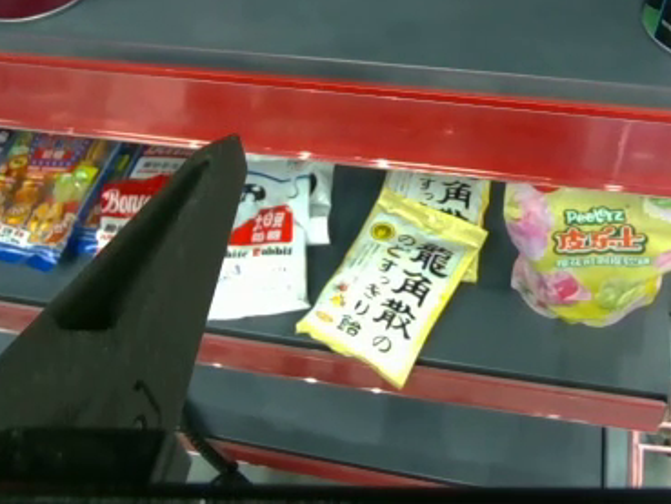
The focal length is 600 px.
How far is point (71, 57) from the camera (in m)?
0.283
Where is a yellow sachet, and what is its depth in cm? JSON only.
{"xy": [373, 315], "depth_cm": 63.5}
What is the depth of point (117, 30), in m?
0.289
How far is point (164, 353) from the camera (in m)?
0.088
